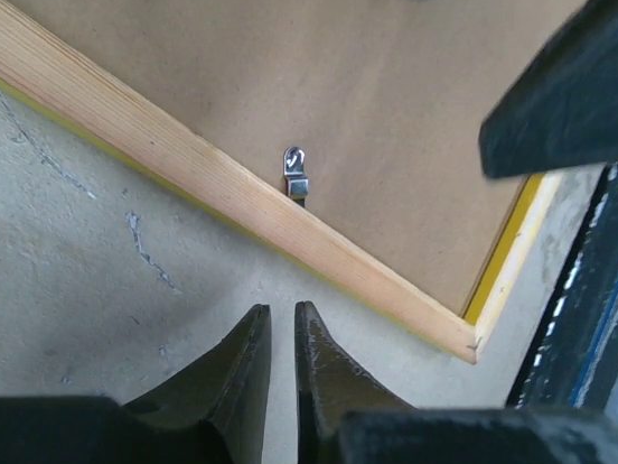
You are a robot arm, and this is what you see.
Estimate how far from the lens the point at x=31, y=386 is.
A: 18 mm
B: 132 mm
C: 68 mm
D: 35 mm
B
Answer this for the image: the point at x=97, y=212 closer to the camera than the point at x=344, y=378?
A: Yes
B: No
B
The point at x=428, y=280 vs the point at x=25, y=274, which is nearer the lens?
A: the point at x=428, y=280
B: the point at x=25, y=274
B
